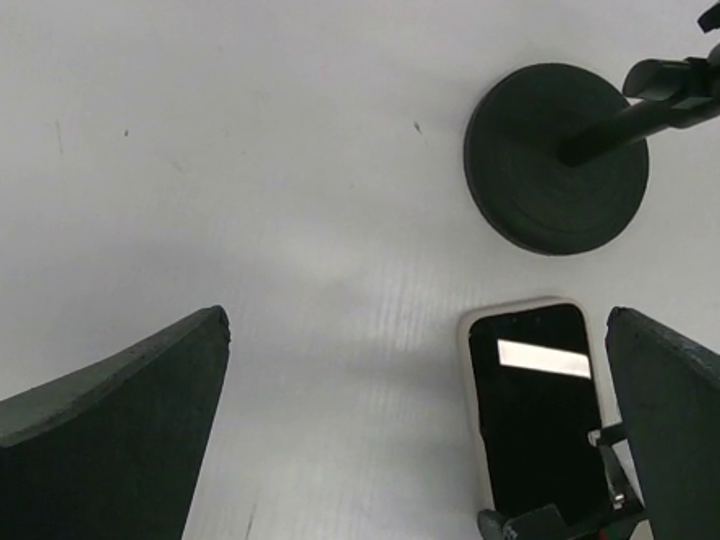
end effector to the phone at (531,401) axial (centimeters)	7.7
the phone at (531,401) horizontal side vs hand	right
